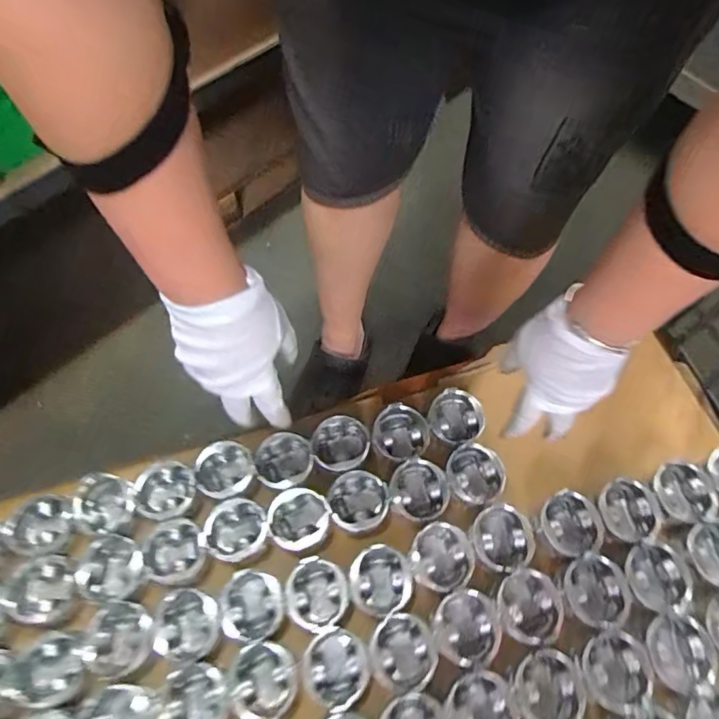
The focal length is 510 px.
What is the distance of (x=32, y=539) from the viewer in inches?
25.18

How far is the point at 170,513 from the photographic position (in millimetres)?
627

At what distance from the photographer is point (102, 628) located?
578 mm

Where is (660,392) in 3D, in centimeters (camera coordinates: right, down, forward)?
(40.3, 4.4, 68.9)

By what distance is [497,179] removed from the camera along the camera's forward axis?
1.658 feet

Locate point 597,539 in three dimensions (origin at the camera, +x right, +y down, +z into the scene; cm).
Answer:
(27.1, 20.5, 58.6)

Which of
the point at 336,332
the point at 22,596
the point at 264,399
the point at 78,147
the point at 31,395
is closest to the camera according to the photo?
the point at 78,147

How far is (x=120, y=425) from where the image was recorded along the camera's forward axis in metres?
0.918

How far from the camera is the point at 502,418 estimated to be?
69.7cm

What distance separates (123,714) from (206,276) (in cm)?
51.7

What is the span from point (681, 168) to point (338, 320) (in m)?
0.574

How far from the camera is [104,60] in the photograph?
24.2 cm

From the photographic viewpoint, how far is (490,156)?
49.9 cm

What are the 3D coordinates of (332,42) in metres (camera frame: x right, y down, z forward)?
(-0.025, -0.297, 0.482)

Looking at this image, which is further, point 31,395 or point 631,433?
point 31,395

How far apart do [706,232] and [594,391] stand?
0.590ft

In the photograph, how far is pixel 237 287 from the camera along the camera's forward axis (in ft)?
1.186

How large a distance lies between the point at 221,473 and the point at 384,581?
244mm

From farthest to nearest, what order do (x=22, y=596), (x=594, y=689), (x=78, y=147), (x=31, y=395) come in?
(x=31, y=395)
(x=22, y=596)
(x=594, y=689)
(x=78, y=147)

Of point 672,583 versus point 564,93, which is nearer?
point 564,93

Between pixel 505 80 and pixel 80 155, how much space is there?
344 millimetres

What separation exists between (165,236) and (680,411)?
0.662m

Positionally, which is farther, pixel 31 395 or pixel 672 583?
pixel 31 395
